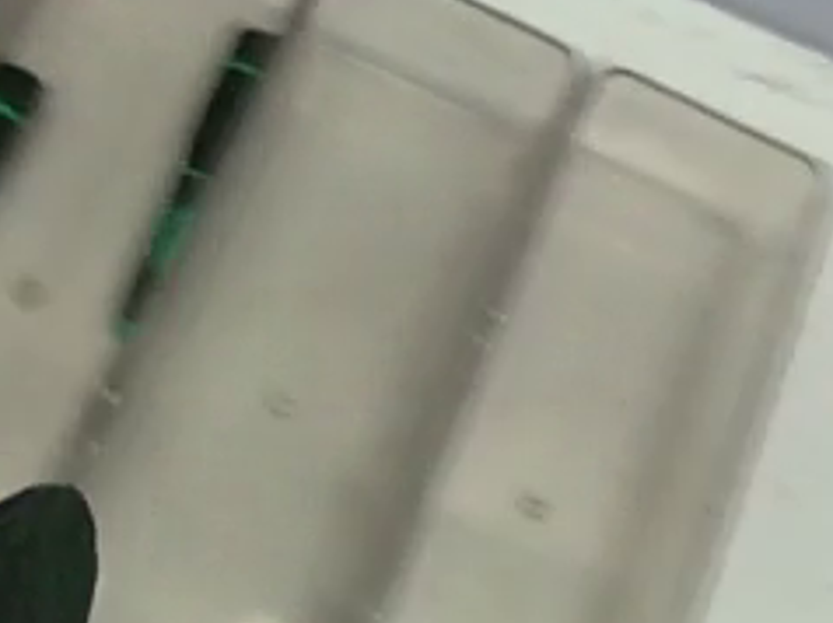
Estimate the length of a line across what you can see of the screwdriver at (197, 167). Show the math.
Real size ≈ 10.0 cm
Opposite edges: (123, 326), (261, 32)
Apparent size = sqrt((261 - 123)^2 + (326 - 32)^2) = 325 px
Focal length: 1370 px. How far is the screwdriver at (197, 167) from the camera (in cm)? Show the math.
Depth = focal length * real size / apparent size = 1370 * 10.0 / 325 = 42.2 cm
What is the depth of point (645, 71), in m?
0.457
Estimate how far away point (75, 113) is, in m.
0.402
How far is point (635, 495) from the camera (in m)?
0.422
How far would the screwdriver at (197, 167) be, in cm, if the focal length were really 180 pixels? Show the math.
Depth = focal length * real size / apparent size = 180 * 10.0 / 325 = 5.5 cm
